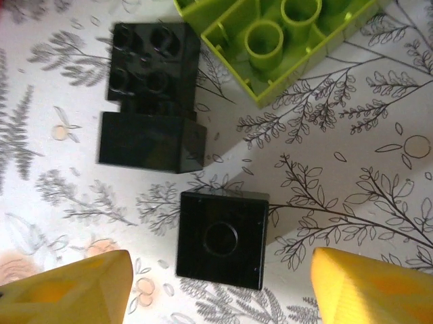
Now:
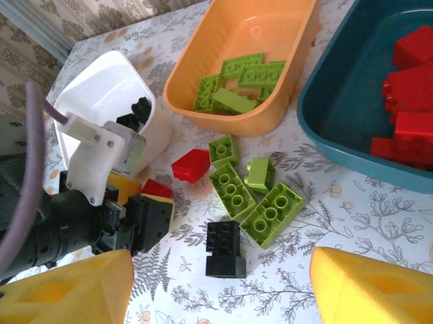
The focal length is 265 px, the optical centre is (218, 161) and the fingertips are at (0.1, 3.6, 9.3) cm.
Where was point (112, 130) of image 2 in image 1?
out of view
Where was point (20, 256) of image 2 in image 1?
out of view
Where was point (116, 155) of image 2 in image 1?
out of view
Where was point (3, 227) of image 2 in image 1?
out of view
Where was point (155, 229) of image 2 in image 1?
out of view
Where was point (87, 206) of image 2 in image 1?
out of view
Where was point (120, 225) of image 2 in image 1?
out of view
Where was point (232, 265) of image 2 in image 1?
[171, 139]
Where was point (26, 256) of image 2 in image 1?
out of view
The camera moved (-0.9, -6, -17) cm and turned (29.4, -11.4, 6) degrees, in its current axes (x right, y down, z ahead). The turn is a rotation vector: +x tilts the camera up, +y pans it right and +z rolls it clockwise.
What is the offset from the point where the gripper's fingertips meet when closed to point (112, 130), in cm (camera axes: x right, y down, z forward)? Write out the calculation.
In image 1: out of view, so can't triangulate
Estimated depth ≈ 24.5 cm
Right of the camera = (x − centre x) × depth / focal length = (112 − 218) × 24.5 / 265 = -9.8 cm
Down from the camera = (y − centre y) × depth / focal length = (130 − 161) × 24.5 / 265 = -2.9 cm
From the fingertips = (right, down, depth) − fingertips = (-9.8, -2.9, 24.5) − (0.1, 3.6, 9.3) = (-9.9, -6.5, 15.2) cm
Between the fingers? no
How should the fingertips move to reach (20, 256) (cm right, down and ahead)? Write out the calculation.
In image 1: out of view, so can't triangulate
Estimated depth ≈ 19.1 cm
Right of the camera ≈ -14.5 cm
Down from the camera ≈ 7.0 cm
From the fingertips = (right, down, depth) − fingertips = (-14.5, 7.0, 19.1) − (0.1, 3.6, 9.3) = (-14.6, 3.4, 9.8) cm
Between the fingers? no
